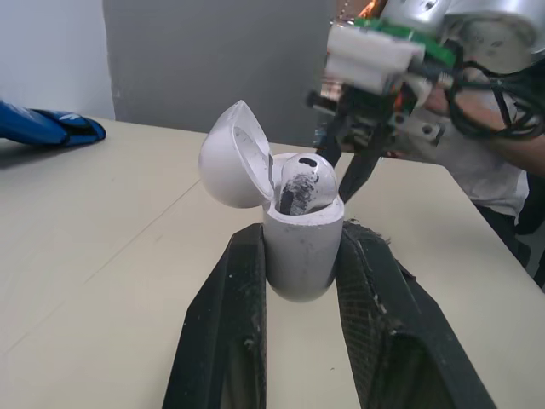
> Check whether the width of the earbud at (309, 187) is under 30mm. (yes/no)
yes
> So how far away from us is the earbud at (309, 187) in this picture, in mm? A rough figure will do. Number only.
79
> Kindly provide the distance between the earbud at (309, 187) and the lid at (235, 159). Use mm. A rough figure will do. Number only.
19
